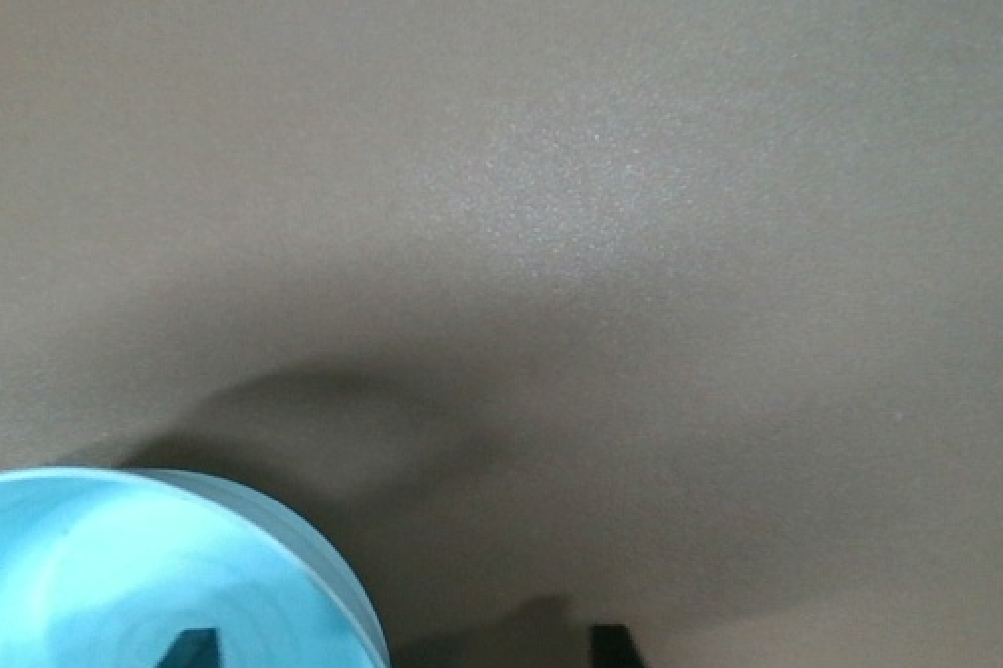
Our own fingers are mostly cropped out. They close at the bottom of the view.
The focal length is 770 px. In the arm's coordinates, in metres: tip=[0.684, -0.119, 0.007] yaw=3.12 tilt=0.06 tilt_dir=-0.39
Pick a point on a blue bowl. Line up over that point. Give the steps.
Blue bowl: pixel (0, 613)
Spot straight below the gripper: (406, 656)
Error right in the picture ≈ -0.095 m
Error up in the picture ≈ 0.005 m
Picture right, in the arm's axes = (cos(yaw), sin(yaw)) = (cos(3.12), sin(3.12)) = (-1.000, 0.022)
Picture up, in the arm's axes = (-sin(yaw), cos(yaw)) = (-0.022, -1.000)
Move = error right * picture right + error up * picture up = -0.095 * (-1.000, 0.022) + 0.005 * (-0.022, -1.000) = (0.095, -0.007) m
Target = tip + move = (0.684, -0.119) + (0.095, -0.007) = (0.779, -0.126) m
Length of the move = sqrt(0.095^2 + (-0.007)^2) = 0.095 m
Already lined up (within 0.02 m)? 0.095 >= 0.02, so no
